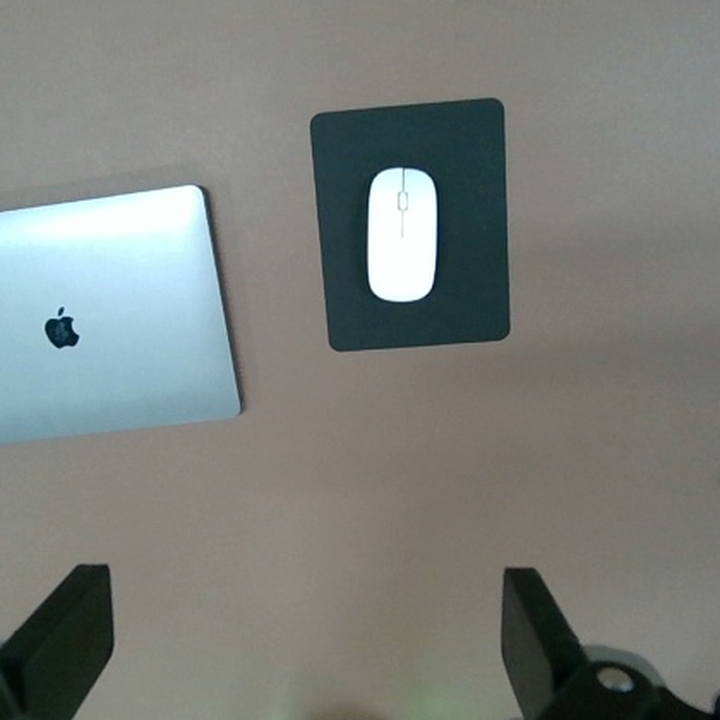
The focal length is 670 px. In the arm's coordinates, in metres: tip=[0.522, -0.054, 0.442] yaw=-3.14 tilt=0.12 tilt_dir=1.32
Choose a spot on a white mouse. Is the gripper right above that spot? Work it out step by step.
White mouse: at (402, 249)
Spot straight below the gripper: (351, 319)
Error right in the image ≈ 0.044 m
Error up in the image ≈ 0.064 m
Image right, in the arm's axes = (cos(yaw), sin(yaw)) = (cos(-3.14), sin(-3.14)) = (-1.000, -0.002)
Image up, in the arm's axes = (-sin(yaw), cos(yaw)) = (0.002, -1.000)
Move = error right × image right + error up × image up = 0.044 × (-1.000, -0.002) + 0.064 × (0.002, -1.000) = (-0.044, -0.064) m
Target = tip + move = (0.522, -0.054) + (-0.044, -0.064) = (0.478, -0.118) m
Distance to move = √((-0.044)² + (-0.064)²) = 0.078 m
Lined up (within 0.02 m)? 0.078 ≥ 0.02, so no
